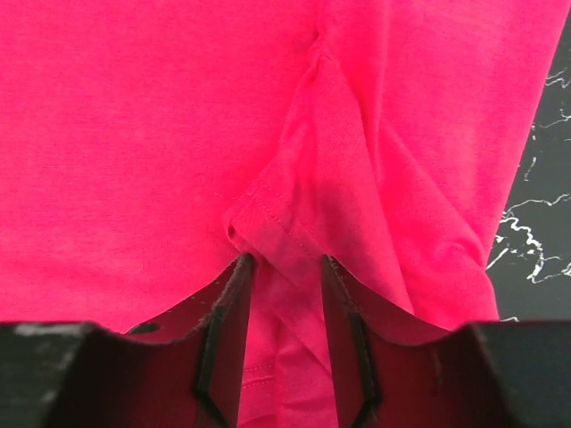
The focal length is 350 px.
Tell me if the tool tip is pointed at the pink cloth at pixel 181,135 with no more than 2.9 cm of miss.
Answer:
no
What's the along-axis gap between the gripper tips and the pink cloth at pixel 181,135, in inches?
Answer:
1.0 in
